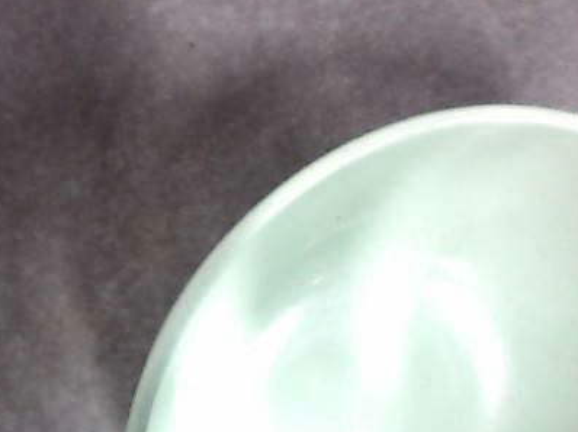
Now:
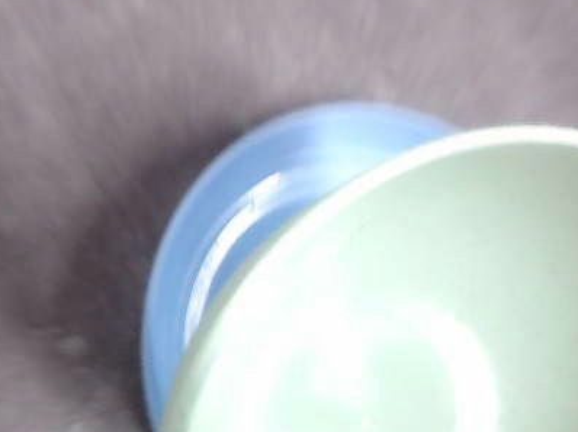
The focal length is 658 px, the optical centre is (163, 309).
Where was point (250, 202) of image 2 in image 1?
out of view
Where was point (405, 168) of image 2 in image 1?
moved
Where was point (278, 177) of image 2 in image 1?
out of view
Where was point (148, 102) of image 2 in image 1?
out of view
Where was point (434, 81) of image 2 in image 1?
out of view
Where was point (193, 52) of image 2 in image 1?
out of view
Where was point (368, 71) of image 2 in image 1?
out of view
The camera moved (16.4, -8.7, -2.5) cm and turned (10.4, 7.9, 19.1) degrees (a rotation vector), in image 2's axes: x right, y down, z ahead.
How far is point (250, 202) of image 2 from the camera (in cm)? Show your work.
Match in image 1: out of view, so can't triangulate
Depth by eye ≈ 26.3 cm
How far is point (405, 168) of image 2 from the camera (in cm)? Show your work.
Match in image 1: it moved, so can't triangulate
Depth by eye ≈ 10.6 cm
